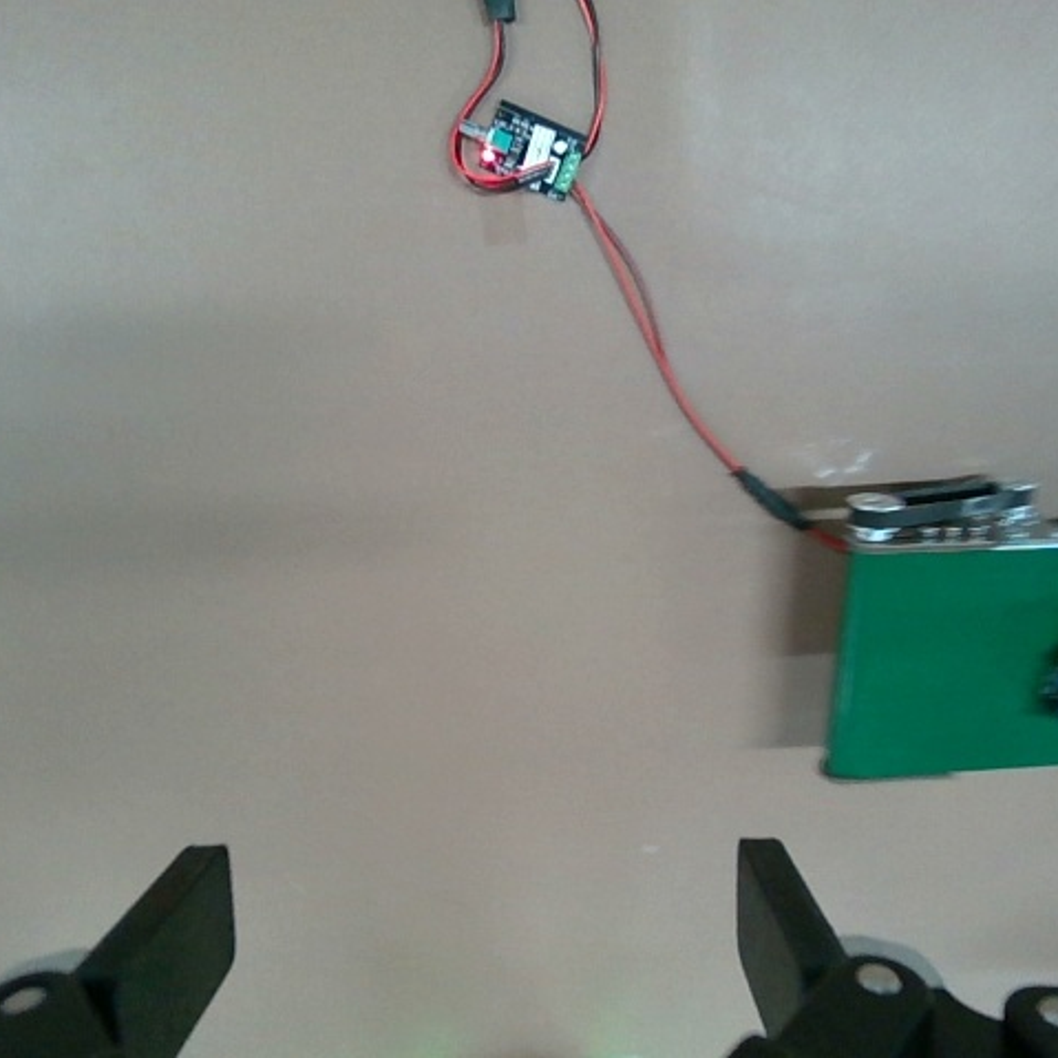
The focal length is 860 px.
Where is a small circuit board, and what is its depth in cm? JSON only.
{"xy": [529, 146], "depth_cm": 44.1}
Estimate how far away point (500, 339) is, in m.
0.484
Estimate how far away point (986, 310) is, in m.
0.501
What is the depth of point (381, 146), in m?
0.445
